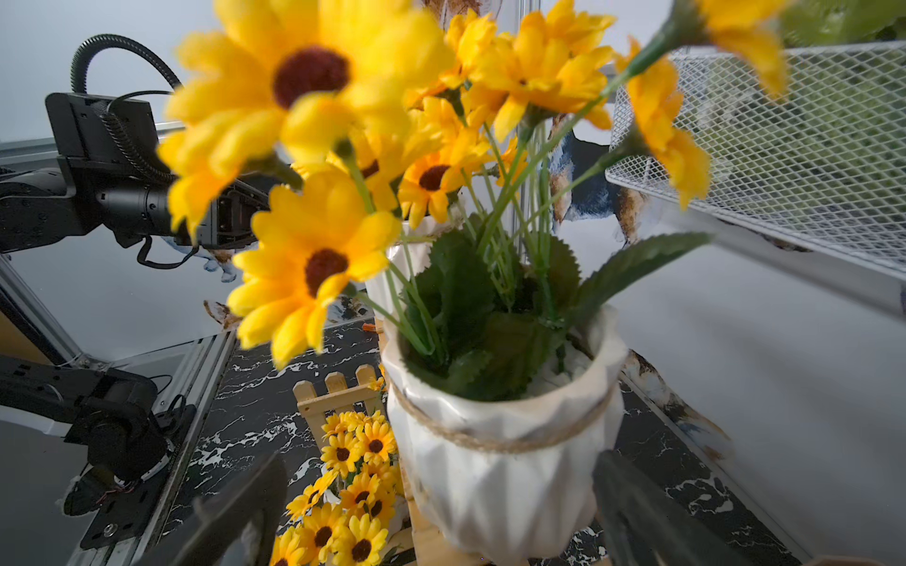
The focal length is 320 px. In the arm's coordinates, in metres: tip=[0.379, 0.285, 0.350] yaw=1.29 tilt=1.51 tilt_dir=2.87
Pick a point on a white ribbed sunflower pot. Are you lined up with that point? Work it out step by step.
White ribbed sunflower pot: pixel (501, 498)
Going straight down, the gripper lands at: (442, 474)
Offset right in the image ≈ 0.018 m
Offset up in the image ≈ -0.003 m
Image right, in the arm's axes = (cos(yaw), sin(yaw)) = (cos(1.29), sin(1.29)) = (0.277, 0.961)
Image up, in the arm's axes = (-sin(yaw), cos(yaw)) = (-0.961, 0.277)
Move = offset right × image right + offset up × image up = 0.018 × (0.277, 0.961) + (-0.003) × (-0.961, 0.277) = (0.008, 0.016) m
New position = tip + move = (0.379, 0.285) + (0.008, 0.016) = (0.387, 0.301) m
Distance to move = √(0.008² + 0.016²) = 0.018 m
Lined up (within 0.02 m)? 0.018 < 0.02, so yes
